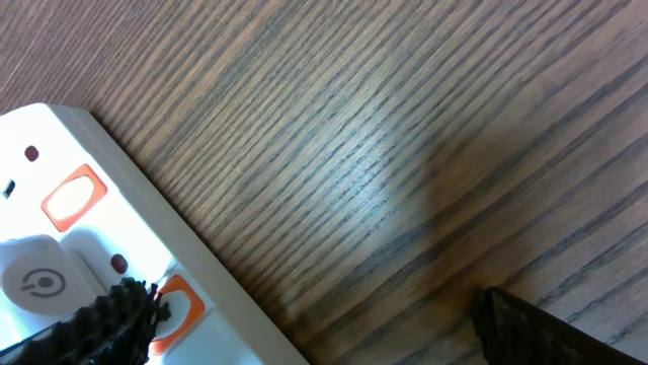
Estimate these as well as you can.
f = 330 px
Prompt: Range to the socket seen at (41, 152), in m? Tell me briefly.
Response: In this image, the depth of the socket seen at (41, 152) is roughly 0.12 metres.

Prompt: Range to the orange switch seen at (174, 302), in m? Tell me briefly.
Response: In this image, the depth of the orange switch seen at (174, 302) is roughly 0.11 metres.

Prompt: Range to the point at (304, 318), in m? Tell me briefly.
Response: In this image, the depth of the point at (304, 318) is roughly 0.12 metres.

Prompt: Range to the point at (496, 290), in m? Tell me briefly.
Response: In this image, the depth of the point at (496, 290) is roughly 0.09 metres.

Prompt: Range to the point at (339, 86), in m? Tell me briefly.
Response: In this image, the depth of the point at (339, 86) is roughly 0.11 metres.

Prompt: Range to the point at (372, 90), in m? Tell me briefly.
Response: In this image, the depth of the point at (372, 90) is roughly 0.11 metres.

